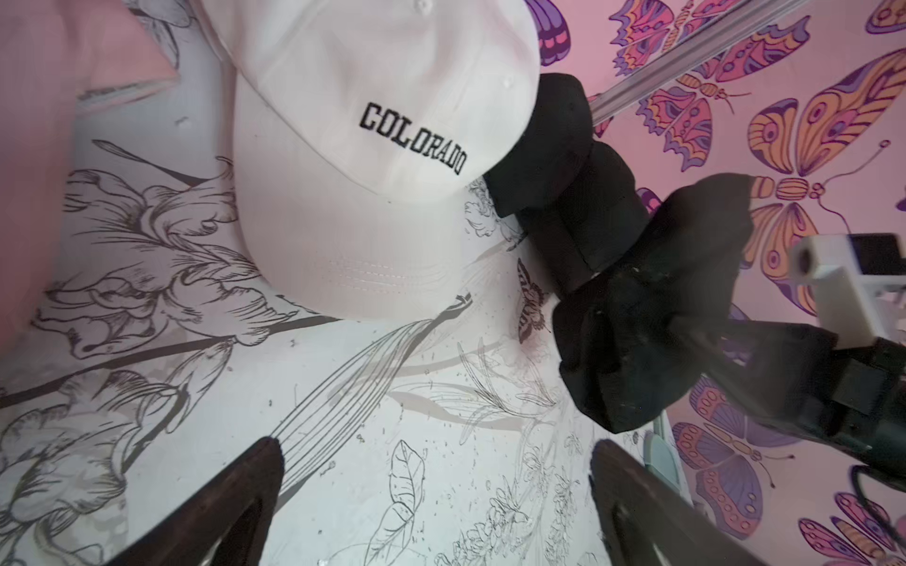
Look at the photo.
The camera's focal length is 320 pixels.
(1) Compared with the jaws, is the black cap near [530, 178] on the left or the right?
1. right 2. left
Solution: 1.
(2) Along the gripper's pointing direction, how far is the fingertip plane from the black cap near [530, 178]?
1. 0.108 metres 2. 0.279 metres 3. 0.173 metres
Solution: 2.
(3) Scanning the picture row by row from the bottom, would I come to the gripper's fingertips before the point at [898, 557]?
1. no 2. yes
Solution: 1.
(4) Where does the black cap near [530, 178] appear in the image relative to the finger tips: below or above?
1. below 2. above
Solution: 2.
